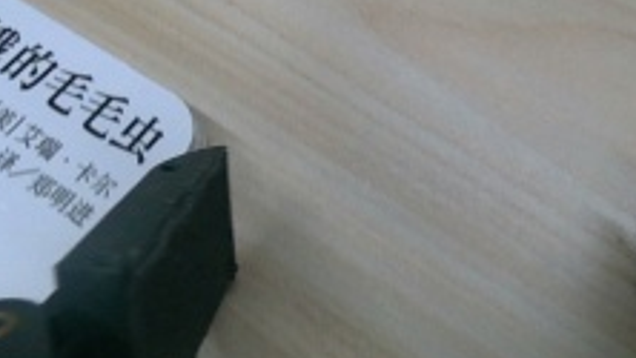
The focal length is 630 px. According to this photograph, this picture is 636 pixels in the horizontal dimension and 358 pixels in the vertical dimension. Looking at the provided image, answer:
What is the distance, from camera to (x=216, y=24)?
0.13 metres

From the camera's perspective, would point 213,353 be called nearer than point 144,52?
Yes

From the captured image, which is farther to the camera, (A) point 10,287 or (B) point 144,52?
(B) point 144,52

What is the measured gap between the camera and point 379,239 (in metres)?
0.11

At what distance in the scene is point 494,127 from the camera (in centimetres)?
11.4

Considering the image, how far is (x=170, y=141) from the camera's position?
106mm

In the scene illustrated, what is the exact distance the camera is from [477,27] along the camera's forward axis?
0.12 m

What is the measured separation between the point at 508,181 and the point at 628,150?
0.077 ft

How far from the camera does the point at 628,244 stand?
10.2 cm

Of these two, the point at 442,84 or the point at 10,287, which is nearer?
the point at 10,287

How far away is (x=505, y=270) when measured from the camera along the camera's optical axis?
10.2 centimetres

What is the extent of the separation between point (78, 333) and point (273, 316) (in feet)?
0.14

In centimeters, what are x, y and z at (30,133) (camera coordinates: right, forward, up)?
(-4.7, 10.9, 0.8)

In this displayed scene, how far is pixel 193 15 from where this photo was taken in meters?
0.13

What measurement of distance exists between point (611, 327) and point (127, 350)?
7.3cm

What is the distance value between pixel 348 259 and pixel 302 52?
4.4 cm

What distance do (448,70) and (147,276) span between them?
7.6 cm

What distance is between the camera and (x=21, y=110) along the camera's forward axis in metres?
0.11

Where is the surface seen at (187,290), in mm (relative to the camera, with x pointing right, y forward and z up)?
(-15, 76, -13)

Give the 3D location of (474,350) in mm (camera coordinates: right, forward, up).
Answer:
(25, 97, -27)
